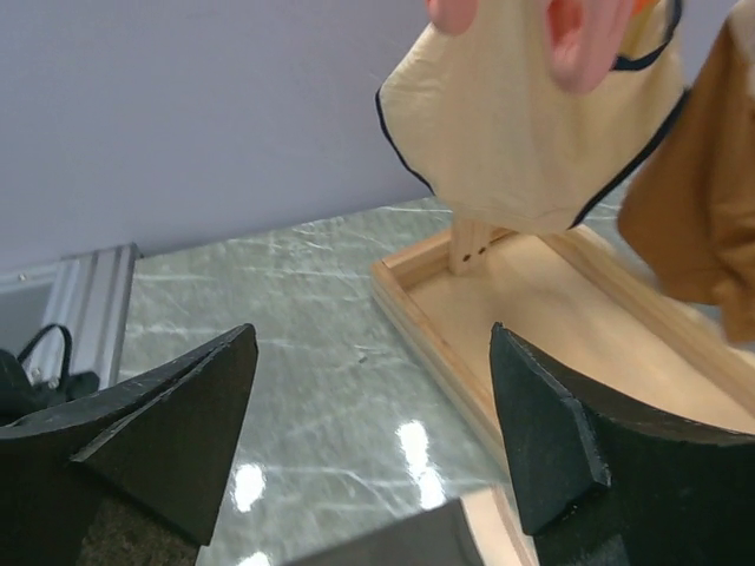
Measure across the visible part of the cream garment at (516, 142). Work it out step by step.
Actual size ≈ 15.7 cm
Edges: (496, 224), (543, 41)
Size in pixels = √((543 - 496)² + (224 - 41)²) = 189 px
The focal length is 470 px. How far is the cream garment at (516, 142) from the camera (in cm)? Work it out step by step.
Distance from the camera = focal length × actual size / size in pixels = 470 × 15.7 / 189 = 39.0 cm
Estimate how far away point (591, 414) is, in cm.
7.9
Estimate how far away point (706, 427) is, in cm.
7.4
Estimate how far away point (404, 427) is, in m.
0.434
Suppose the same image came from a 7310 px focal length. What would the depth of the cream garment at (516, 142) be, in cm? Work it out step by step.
Distance from the camera = focal length × actual size / size in pixels = 7310 × 15.7 / 189 = 607.2 cm
